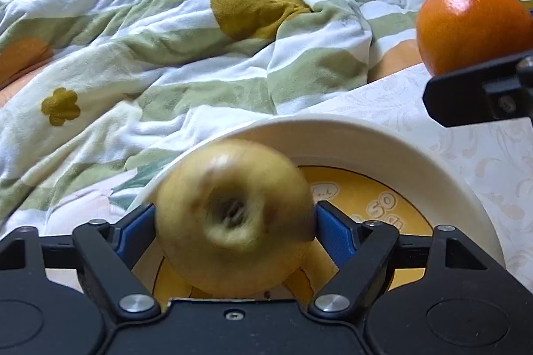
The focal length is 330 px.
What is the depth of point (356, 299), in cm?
6.1
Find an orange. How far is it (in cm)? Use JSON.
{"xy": [469, 21], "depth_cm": 8.2}
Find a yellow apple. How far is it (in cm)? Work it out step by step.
Position in the image: (235, 215)
Endpoints: (167, 257), (305, 179)
Size in pixels = √((305 − 167)² + (257 − 179)²) = 159 px
True size ≈ 6.2 cm
Distance = focal length × true size ÷ size in pixels = 330 × 6.2 ÷ 159 = 12.9 cm
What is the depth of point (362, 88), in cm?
24.7
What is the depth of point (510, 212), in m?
0.15
